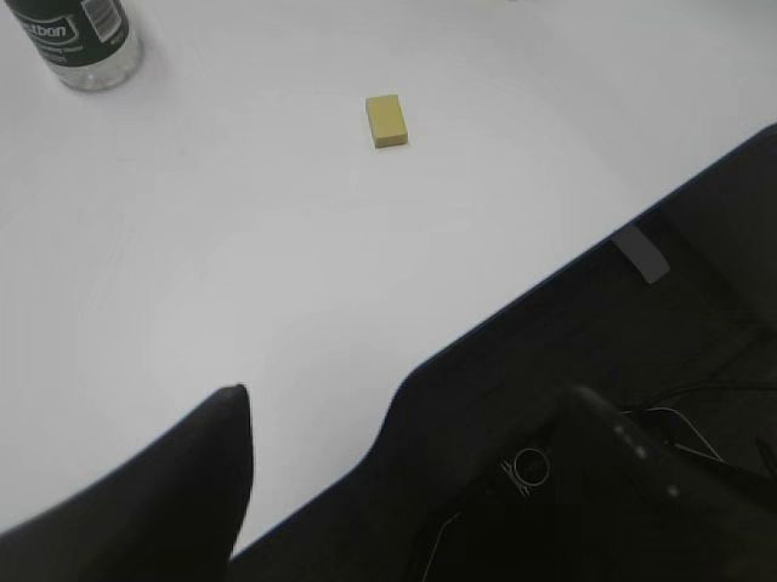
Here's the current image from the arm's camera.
> How far does the camera sit from the yellow eraser in centimetres?
I'd estimate 37.9 cm.
> Lateral offset, tool tip to the bottle in centimetres?
Approximately 18.2 cm left.
> remaining fingertip advance to the bottle in centimetres?
Estimated 28.1 cm.
> Teleop question: on the wrist feed, do I drive up or down to aim at the yellow eraser?
Up, in the image.
